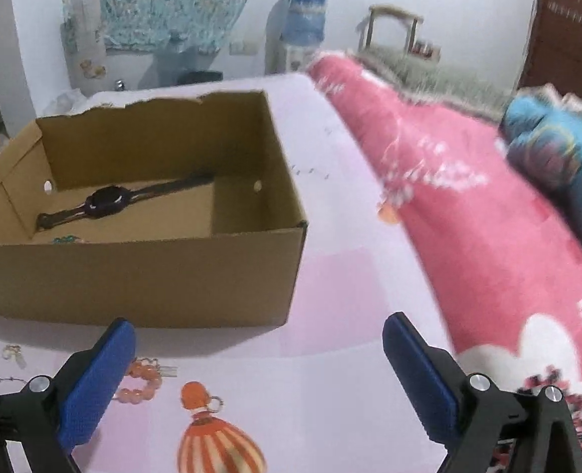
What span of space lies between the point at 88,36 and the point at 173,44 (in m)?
0.55

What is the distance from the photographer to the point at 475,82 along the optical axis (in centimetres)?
67.3

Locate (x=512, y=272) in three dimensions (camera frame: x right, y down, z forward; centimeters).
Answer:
(22.7, 3.6, 25.4)

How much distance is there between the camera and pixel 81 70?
1.40 meters

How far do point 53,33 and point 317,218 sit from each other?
6.694 feet

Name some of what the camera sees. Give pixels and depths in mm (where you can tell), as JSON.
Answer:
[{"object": "orange bead bracelet", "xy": [143, 384]}, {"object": "pink blanket", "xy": [486, 254], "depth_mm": 268}]

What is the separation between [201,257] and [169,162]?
234 mm

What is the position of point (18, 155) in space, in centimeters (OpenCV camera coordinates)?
(-30.5, -9.4, 23.9)

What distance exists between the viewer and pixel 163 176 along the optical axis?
1.195ft

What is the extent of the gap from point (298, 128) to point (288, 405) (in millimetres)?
406

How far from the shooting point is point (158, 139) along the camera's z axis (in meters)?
0.33

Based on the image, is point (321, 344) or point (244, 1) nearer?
point (321, 344)

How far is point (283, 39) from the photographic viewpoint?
163.0cm

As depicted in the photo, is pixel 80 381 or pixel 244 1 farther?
pixel 244 1

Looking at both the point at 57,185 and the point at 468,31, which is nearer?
the point at 57,185

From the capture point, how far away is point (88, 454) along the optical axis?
0.14m

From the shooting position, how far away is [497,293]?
9.36 inches

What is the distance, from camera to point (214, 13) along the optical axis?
59.08 inches
